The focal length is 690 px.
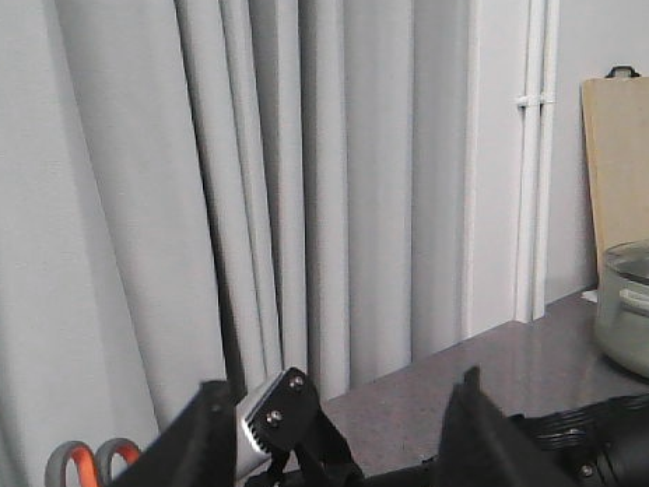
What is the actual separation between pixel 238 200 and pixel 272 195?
66mm

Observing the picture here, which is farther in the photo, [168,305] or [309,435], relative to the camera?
[168,305]

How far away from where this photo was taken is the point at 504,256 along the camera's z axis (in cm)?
106.8

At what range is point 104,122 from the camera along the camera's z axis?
651mm

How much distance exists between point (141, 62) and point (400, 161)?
0.362 m

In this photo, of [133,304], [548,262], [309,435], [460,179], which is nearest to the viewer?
[309,435]

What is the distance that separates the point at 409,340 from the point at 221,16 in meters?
0.500

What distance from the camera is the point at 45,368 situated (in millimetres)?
611

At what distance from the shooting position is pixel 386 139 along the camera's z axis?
87.1 cm

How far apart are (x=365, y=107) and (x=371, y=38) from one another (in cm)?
8.1

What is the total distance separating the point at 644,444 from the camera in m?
0.298

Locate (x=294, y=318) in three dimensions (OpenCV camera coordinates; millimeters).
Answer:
(-36, 90, 830)

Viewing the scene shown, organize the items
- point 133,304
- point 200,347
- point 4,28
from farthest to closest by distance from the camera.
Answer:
point 200,347
point 133,304
point 4,28

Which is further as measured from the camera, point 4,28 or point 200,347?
point 200,347

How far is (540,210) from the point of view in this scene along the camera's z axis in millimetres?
1079

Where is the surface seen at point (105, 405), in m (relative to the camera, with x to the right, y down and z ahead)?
(-0.200, 0.148, 0.643)

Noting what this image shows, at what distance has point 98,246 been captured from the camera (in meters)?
0.616

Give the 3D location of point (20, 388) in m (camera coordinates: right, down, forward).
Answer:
(-0.262, 0.125, 0.608)

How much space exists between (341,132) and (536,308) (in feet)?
1.650

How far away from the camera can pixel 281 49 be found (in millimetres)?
743

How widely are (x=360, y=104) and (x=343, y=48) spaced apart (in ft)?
0.256

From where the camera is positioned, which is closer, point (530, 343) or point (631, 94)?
point (530, 343)

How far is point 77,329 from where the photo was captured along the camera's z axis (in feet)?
2.020
